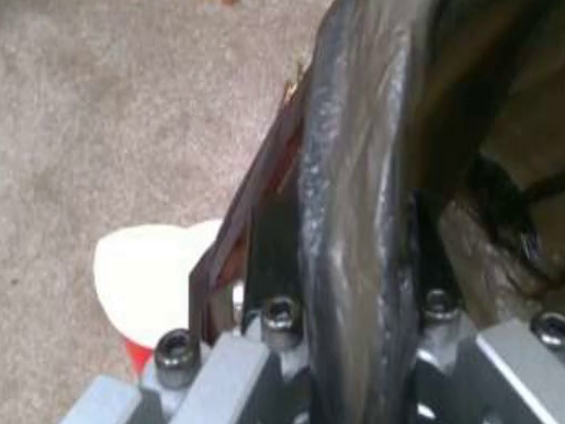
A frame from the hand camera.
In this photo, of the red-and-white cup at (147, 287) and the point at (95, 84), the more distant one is the point at (95, 84).
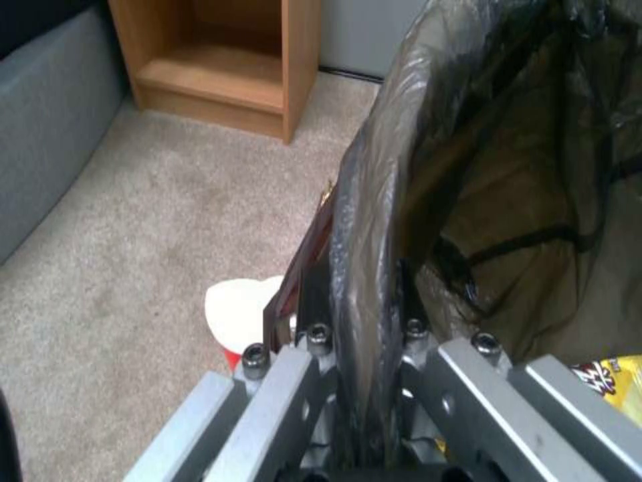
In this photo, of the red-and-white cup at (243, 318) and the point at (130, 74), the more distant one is the point at (130, 74).
